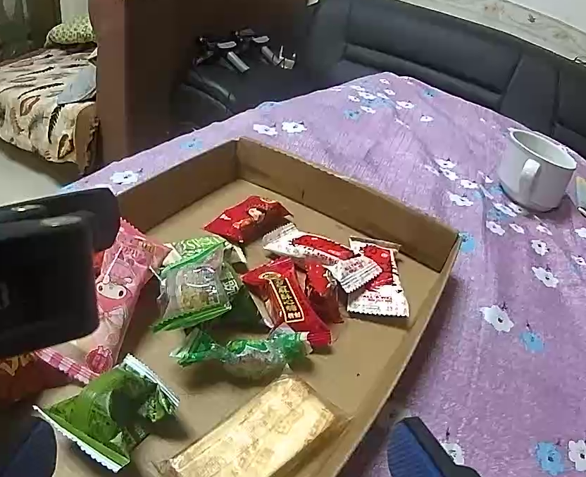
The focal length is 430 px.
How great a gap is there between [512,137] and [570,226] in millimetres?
115

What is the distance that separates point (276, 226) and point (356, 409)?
0.16m

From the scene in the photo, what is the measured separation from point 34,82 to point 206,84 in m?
1.10

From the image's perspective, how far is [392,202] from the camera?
0.32 m

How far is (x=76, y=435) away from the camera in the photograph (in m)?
0.15

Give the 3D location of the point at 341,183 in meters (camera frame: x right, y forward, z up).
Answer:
(0.039, 0.335, 0.043)

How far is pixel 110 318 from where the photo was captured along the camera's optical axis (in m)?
0.21

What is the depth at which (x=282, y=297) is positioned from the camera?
0.24 metres

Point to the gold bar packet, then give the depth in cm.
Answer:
(253, 452), 17.5 cm

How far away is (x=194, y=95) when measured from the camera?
1.37 meters

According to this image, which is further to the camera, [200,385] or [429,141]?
[429,141]

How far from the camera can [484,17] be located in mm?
1453

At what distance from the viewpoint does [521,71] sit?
128.0cm

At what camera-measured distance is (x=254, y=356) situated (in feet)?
0.68

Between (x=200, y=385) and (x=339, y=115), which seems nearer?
(x=200, y=385)

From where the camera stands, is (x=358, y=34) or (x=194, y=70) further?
(x=358, y=34)

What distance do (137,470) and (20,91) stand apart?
6.895 ft

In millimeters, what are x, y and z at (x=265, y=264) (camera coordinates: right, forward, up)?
(-17, 279, -17)
